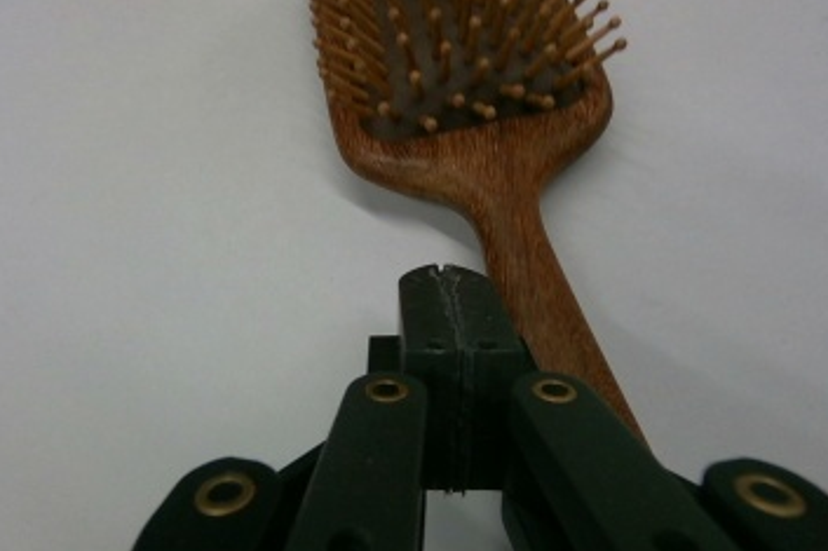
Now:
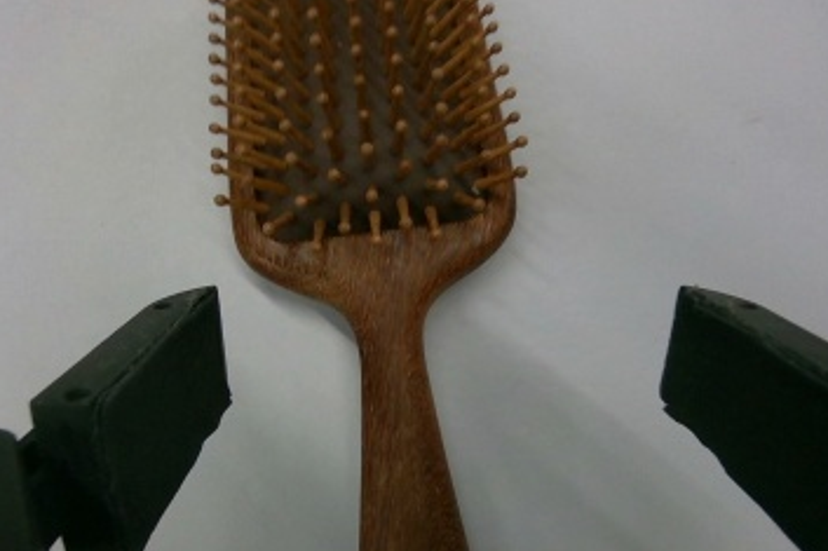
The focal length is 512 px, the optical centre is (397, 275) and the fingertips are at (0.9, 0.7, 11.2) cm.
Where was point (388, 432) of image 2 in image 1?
[525, 297]
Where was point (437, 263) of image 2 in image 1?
[545, 146]
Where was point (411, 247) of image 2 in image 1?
[517, 133]
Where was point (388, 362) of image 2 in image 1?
[512, 233]
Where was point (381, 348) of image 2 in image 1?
[503, 222]
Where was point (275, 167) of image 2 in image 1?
[373, 78]
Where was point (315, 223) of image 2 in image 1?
[420, 123]
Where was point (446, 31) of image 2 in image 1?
out of view
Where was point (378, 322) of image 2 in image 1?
[496, 200]
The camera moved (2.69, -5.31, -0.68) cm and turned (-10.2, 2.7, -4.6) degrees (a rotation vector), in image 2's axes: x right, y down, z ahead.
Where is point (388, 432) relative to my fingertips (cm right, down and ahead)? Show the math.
In image 1: (525, 297)
Lens distortion: small
Corrected for the turn = (525, 297) rotated by (10.2, -2.7, 4.6) degrees = (502, 215)
Disparity in y = 215 - 432 = -217 px
Pixels from centre = 215 - 275 = -60 px
Depth = (focal length * move down - pixels from centre * move ahead) / disparity = (512 * (-5.31) - (-60) * (-0.68)) / (-217) = (-2718.72 - 40.8) / (-217) = -2759.52 / (-217) = 12.7 cm
Right of the camera = (x - centre x) * depth / focal length = (388 - 397) * 12.7 / 512 = -0.2 cm
Down from the camera = (y - centre y) * depth / focal length = (432 - 275) * 12.7 / 512 = 3.9 cm
From the fingertips = (right, down, depth) - fingertips = (-0.2, 3.9, 12.7) - (0.9, 0.7, 11.2) = (-1.1, 3.2, 1.5) cm
Between the fingers? no
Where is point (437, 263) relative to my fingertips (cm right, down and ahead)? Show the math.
In image 1: (545, 146)
Lens distortion: small
Corrected for the turn = (545, 146) rotated by (10.2, -2.7, 4.6) degrees = (541, 58)
Disparity in y = 58 - 263 = -205 px
Pixels from centre = 58 - 275 = -217 px
Depth = (focal length * move down - pixels from centre * move ahead) / disparity = (512 * (-5.31) - (-217) * (-0.68)) / (-205) = (-2718.72 - 147.56) / (-205) = -2866.28 / (-205) = 14.0 cm
Right of the camera = (x - centre x) * depth / focal length = (437 - 397) * 14.0 / 512 = 1.1 cm
Down from the camera = (y - centre y) * depth / focal length = (263 - 275) * 14.0 / 512 = -0.3 cm
From the fingertips = (right, down, depth) - fingertips = (1.1, -0.3, 14.0) - (0.9, 0.7, 11.2) = (0.2, -1.0, 2.8) cm
Between the fingers? no
